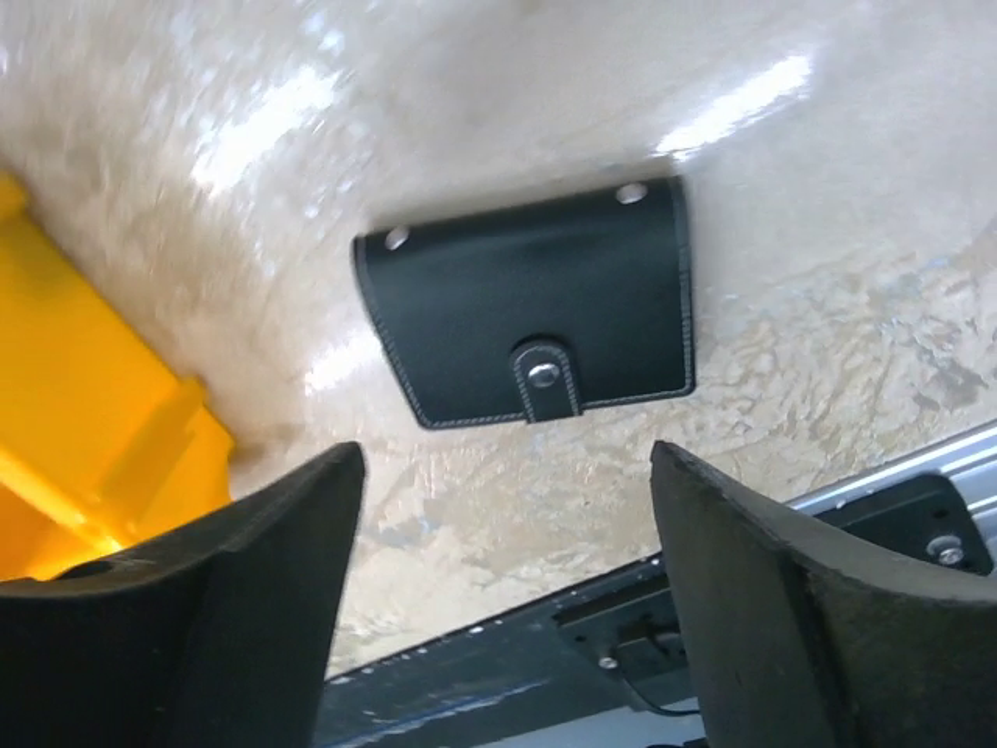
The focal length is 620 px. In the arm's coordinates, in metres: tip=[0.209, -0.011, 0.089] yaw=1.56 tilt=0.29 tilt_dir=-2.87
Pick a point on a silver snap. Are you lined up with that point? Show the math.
Silver snap: pixel (541, 374)
Spot straight below the gripper: (522, 328)
Offset right in the image ≈ 0.007 m
Offset up in the image ≈ -0.016 m
Image right, in the arm's axes = (cos(yaw), sin(yaw)) = (cos(1.56), sin(1.56)) = (0.011, 1.000)
Image up, in the arm's axes = (-sin(yaw), cos(yaw)) = (-1.000, 0.011)
Move = offset right × image right + offset up × image up = 0.007 × (0.011, 1.000) + (-0.016) × (-1.000, 0.011) = (0.016, 0.007) m
Target = tip + move = (0.209, -0.011) + (0.016, 0.007) = (0.225, -0.004) m
Distance to move = √(0.016² + 0.007²) = 0.017 m
Lined up (within 0.02 m)? 0.017 < 0.02, so yes
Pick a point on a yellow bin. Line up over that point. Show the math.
Yellow bin: pixel (116, 451)
Spot straight below the gripper: (522, 328)
Offset right in the image ≈ -0.133 m
Offset up in the image ≈ -0.033 m
Image right, in the arm's axes = (cos(yaw), sin(yaw)) = (cos(1.56), sin(1.56)) = (0.011, 1.000)
Image up, in the arm's axes = (-sin(yaw), cos(yaw)) = (-1.000, 0.011)
Move = offset right × image right + offset up × image up = -0.133 × (0.011, 1.000) + (-0.033) × (-1.000, 0.011) = (0.032, -0.133) m
Target = tip + move = (0.209, -0.011) + (0.032, -0.133) = (0.241, -0.144) m
Distance to move = √(0.032² + (-0.133)²) = 0.137 m
Lined up before moving (within 0.02 m)? 0.137 ≥ 0.02, so no
